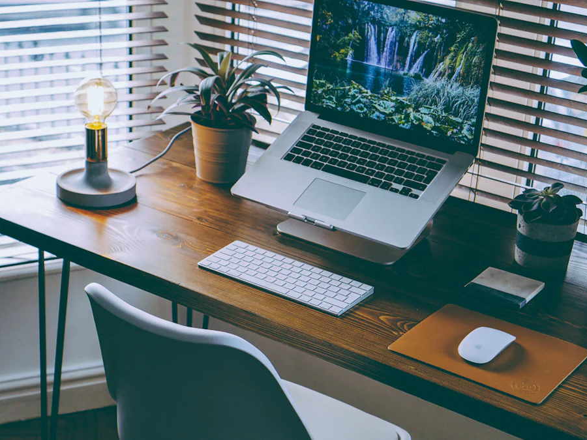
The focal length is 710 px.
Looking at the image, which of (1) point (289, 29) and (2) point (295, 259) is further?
(1) point (289, 29)

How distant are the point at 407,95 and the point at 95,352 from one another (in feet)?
4.01

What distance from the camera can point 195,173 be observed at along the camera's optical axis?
1622 millimetres

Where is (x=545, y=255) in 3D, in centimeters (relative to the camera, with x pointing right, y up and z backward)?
(45, -6, -129)

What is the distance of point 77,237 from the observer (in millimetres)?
1292

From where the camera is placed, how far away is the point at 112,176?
58.3 inches

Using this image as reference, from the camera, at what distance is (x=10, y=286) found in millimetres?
1864

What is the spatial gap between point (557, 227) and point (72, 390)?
143cm

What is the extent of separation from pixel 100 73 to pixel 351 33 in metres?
0.77

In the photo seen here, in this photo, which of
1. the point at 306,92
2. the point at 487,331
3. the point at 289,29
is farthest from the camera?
the point at 289,29

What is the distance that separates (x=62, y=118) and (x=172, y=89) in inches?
17.9

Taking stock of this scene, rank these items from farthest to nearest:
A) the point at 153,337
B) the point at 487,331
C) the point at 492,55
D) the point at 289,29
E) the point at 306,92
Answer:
the point at 289,29, the point at 306,92, the point at 492,55, the point at 487,331, the point at 153,337

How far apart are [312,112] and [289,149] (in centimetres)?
11

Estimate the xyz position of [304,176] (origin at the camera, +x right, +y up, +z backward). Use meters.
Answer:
(0.02, 0.09, -1.43)

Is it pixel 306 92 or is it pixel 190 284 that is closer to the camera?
pixel 190 284

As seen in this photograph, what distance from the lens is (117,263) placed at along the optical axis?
4.01 feet

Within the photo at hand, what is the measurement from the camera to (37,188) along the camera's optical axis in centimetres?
148

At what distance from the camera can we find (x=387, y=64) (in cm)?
140

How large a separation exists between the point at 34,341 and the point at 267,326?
1116 millimetres

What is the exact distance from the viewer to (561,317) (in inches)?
46.3

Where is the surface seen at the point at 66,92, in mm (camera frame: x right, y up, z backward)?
(-595, 333, -1819)

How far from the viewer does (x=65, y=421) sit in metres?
2.01

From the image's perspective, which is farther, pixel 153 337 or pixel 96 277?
pixel 96 277
